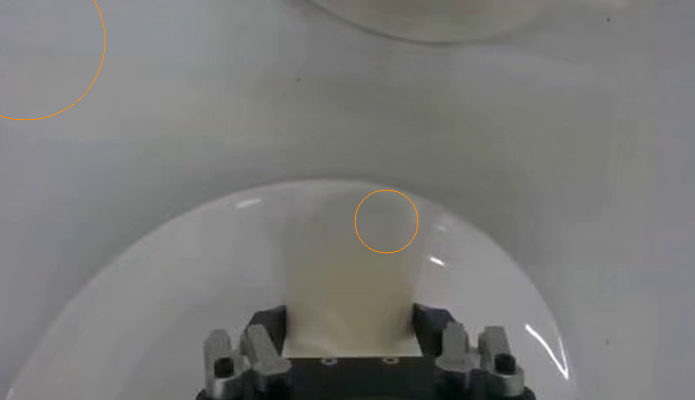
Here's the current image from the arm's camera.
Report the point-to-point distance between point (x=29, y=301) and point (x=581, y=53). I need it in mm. 361 millimeters
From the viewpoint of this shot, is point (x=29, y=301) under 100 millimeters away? No
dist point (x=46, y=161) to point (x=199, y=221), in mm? 85 millimeters
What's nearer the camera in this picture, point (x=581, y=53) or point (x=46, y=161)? Point (x=46, y=161)
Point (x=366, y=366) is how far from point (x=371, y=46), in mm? 183 millimeters
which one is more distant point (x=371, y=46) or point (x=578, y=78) Point (x=578, y=78)
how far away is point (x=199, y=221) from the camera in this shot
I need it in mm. 197 millimeters
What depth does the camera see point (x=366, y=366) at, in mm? 155 millimeters
